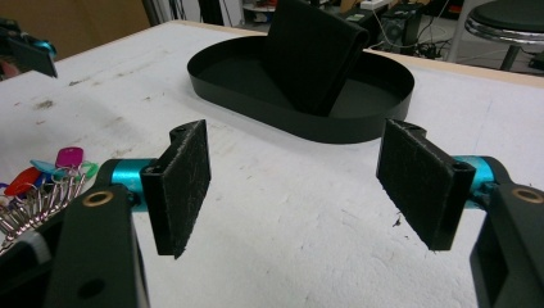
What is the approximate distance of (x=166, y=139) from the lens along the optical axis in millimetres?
301

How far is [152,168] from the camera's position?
75 millimetres

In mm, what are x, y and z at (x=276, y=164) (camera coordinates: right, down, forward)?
(4, 10, 253)

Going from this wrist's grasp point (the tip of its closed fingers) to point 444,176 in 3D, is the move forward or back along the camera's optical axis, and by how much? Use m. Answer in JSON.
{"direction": "back", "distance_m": 0.038}

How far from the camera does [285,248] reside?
0.19m

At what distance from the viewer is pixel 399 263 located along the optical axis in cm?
17.3

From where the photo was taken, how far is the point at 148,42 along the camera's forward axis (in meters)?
0.57

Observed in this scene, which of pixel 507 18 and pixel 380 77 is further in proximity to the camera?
pixel 507 18

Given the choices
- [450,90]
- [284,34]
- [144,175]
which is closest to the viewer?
[144,175]

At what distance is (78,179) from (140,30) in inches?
71.95

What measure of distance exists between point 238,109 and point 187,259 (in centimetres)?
18.0

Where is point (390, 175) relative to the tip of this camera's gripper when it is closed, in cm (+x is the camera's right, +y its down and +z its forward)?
(3.6, 0.2, -0.7)

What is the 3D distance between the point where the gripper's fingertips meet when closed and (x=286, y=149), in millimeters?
156

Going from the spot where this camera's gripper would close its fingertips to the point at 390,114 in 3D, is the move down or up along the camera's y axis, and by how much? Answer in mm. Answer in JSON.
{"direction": "up", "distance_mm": 42}

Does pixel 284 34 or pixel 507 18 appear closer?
pixel 284 34

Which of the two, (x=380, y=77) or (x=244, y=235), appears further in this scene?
(x=380, y=77)

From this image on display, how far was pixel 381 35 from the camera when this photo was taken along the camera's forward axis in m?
1.57

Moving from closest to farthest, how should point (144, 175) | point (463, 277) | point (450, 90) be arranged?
point (144, 175) → point (463, 277) → point (450, 90)

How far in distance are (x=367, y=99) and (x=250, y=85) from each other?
0.499 ft

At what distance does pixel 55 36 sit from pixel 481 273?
1.99 m

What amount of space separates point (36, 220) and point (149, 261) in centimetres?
11.2

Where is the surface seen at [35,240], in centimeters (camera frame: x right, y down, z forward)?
(-5.4, 2.0, 6.3)

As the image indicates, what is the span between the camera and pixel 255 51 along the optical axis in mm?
444

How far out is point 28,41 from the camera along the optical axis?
0.787 ft

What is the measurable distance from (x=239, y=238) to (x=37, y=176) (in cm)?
20.0

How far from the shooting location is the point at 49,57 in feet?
0.78

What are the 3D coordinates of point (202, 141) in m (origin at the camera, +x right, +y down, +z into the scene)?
(-0.026, -0.004, 0.104)
